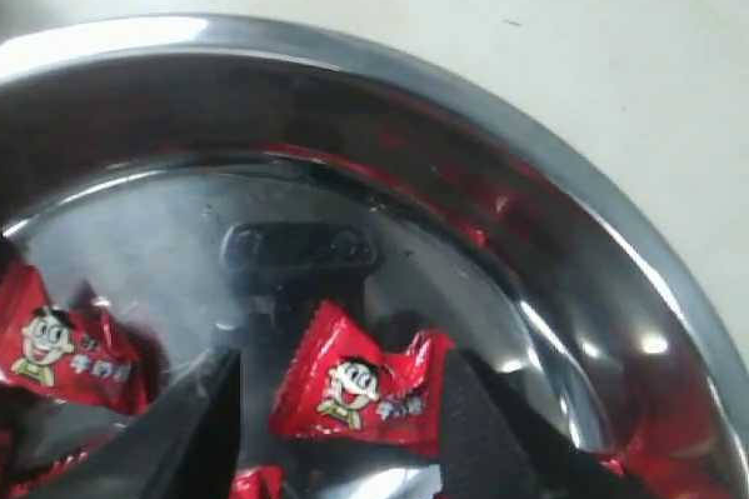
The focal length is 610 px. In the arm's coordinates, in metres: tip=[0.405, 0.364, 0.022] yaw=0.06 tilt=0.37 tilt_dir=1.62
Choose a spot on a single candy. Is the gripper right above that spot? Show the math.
Single candy: at (354, 385)
Where the gripper would land: (342, 367)
Gap right in the picture ~ 0.003 m
Gap up in the picture ~ -0.004 m
Picture right, in the arm's axes = (cos(yaw), sin(yaw)) = (cos(0.06), sin(0.06)) = (0.998, 0.060)
Picture up, in the arm's axes = (-sin(yaw), cos(yaw)) = (-0.060, 0.998)
Move = gap right * picture right + gap up * picture up = 0.003 * (0.998, 0.060) + (-0.004) * (-0.060, 0.998) = (0.003, -0.004) m
Target = tip + move = (0.405, 0.364) + (0.003, -0.004) = (0.408, 0.360) m
Distance to move = sqrt(0.003**2 + (-0.004)**2) = 0.005 m
Lined up (within 0.02 m)? 0.005 < 0.02, so yes
